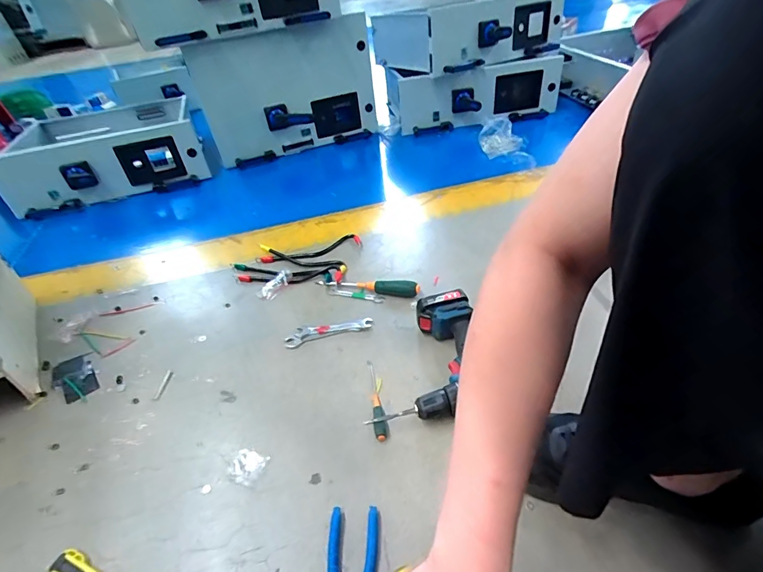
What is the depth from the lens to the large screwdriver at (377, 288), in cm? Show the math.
Edges: (324, 285), (419, 285)
Real size parallel to the image plane ≈ 19.8 cm
Size in pixels = 419 - 324 = 95 px
Focal length ≈ 400 px
Depth = focal length · real size / size in pixels = 400 · 19.8 / 95 = 83.4 cm
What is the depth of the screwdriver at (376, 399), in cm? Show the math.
Edges: (369, 361), (381, 442)
Real size parallel to the image plane ≈ 12.8 cm
Size in pixels = √((381 - 369)² + (442 - 361)²) = 82 px
Depth = focal length · real size / size in pixels = 400 · 12.8 / 82 = 62.4 cm
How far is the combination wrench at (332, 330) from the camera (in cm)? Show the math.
Edges: (283, 341), (372, 319)
Real size parallel to the image plane ≈ 17.3 cm
Size in pixels = √((372 - 283)² + (341 - 319)²) = 92 px
Depth = focal length · real size / size in pixels = 400 · 17.3 / 92 = 75.2 cm
